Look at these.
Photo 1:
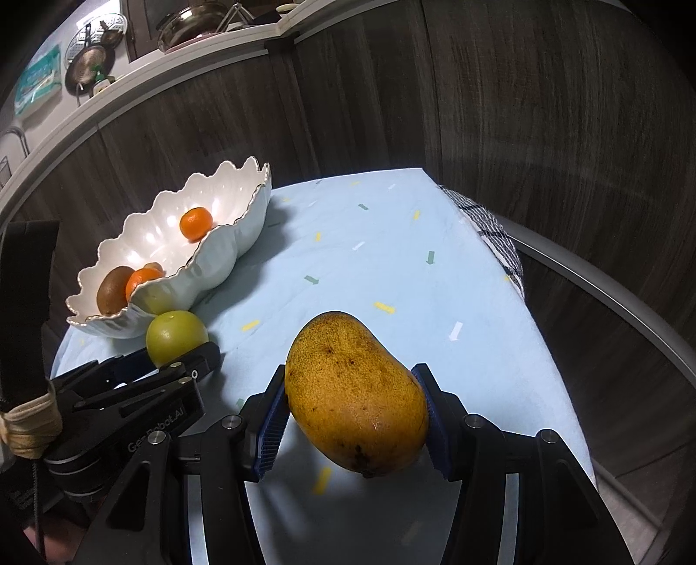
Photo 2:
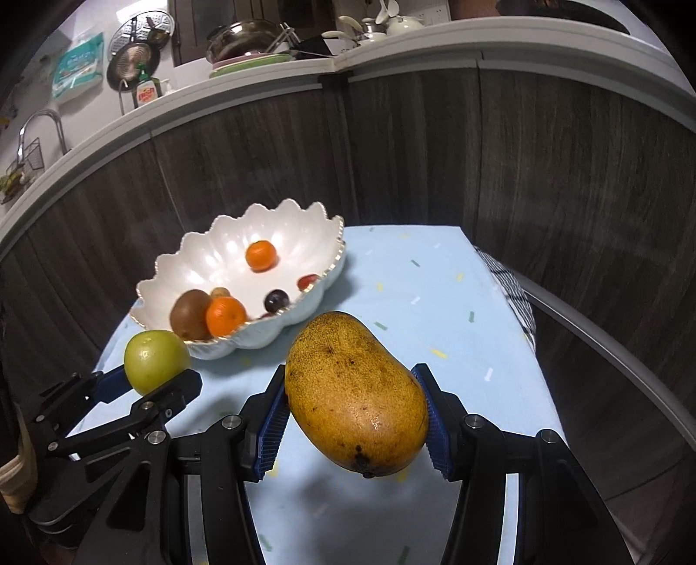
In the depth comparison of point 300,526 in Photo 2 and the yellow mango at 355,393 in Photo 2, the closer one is the yellow mango at 355,393 in Photo 2.
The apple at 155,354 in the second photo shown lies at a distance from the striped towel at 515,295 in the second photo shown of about 13 inches.
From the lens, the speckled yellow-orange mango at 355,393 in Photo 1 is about 3 inches away.
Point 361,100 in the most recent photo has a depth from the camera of 18 inches.
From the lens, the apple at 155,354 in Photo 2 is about 5 inches away.
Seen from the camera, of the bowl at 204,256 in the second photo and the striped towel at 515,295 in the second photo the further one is the bowl.
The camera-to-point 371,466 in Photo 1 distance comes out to 3 inches.
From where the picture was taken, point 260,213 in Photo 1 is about 8 inches away.
